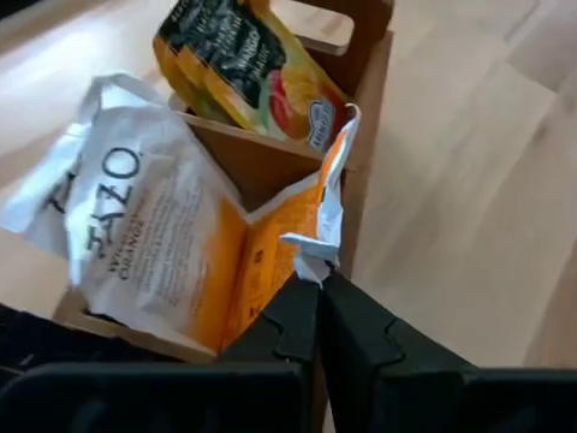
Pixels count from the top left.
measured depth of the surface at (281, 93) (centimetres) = 17
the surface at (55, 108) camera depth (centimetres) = 20
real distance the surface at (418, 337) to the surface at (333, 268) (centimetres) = 3
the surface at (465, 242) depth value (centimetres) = 19
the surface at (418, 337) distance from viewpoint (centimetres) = 7
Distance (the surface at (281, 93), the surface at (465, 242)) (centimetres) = 11
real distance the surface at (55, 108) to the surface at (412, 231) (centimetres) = 19
